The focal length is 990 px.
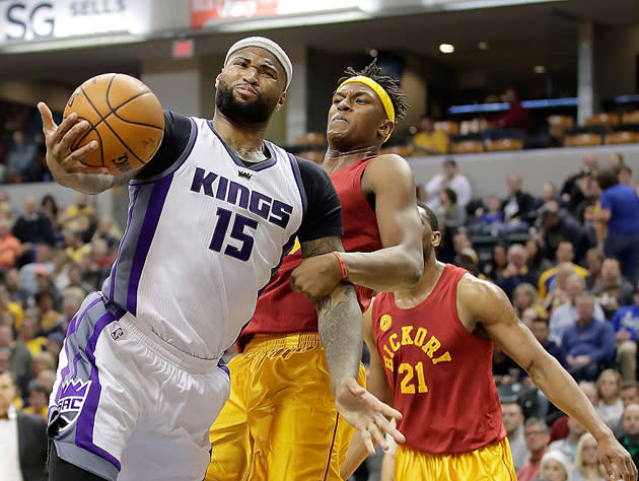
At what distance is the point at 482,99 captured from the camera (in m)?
22.9

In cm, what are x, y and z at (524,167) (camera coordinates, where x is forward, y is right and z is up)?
(1519, 314, 111)

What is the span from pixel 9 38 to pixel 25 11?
2.00ft

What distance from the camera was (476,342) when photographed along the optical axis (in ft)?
16.4

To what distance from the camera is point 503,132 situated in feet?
53.1

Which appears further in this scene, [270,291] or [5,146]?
[5,146]

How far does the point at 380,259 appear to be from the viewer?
3828 millimetres

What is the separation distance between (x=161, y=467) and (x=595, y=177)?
9.54 meters

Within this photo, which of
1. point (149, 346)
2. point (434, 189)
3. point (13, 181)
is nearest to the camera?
point (149, 346)

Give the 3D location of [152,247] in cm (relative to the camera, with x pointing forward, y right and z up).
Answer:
(351, -59, -2)

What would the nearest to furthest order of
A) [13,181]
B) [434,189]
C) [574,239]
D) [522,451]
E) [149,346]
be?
1. [149,346]
2. [522,451]
3. [574,239]
4. [434,189]
5. [13,181]

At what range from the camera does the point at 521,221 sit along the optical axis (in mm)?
13094

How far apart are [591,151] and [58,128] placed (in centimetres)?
1261

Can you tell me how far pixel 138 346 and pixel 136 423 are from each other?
27 cm

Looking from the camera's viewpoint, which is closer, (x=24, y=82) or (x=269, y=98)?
(x=269, y=98)

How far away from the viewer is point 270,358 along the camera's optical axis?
4.35 m

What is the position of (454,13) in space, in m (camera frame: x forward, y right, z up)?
(16.88, 2.30, 3.85)

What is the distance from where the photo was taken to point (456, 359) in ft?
16.3

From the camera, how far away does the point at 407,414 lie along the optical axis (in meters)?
5.04

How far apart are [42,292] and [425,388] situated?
8.87 meters

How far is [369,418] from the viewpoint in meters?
3.38

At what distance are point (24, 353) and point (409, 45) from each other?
11085mm

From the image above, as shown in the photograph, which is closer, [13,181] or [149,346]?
[149,346]
